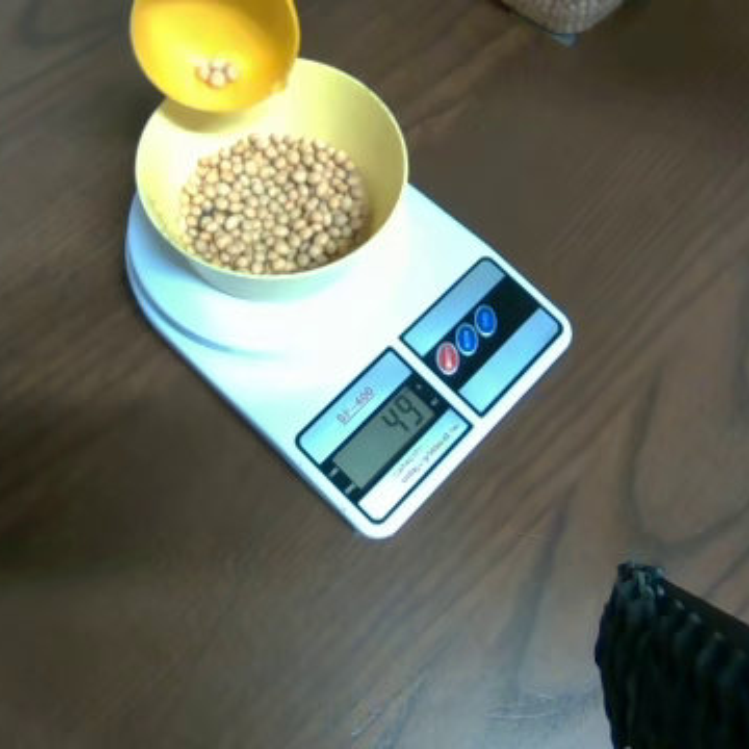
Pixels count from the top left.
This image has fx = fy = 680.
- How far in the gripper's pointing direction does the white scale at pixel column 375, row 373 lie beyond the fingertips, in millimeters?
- Approximately 220 millimeters
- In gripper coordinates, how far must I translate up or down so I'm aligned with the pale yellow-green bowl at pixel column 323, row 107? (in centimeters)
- Up 4.5 centimeters
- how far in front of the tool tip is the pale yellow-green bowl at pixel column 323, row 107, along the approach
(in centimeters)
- Approximately 27.7 centimeters
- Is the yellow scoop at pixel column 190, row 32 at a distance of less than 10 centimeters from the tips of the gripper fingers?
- No
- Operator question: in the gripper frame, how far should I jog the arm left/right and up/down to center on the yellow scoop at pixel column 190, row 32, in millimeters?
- Left 40 millimeters, up 77 millimeters
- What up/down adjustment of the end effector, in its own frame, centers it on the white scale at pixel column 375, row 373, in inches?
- Down 2.7 inches
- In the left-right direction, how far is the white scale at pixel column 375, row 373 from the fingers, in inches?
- Right 1.6 inches
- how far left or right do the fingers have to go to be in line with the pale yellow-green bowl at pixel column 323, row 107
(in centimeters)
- Right 1.6 centimeters
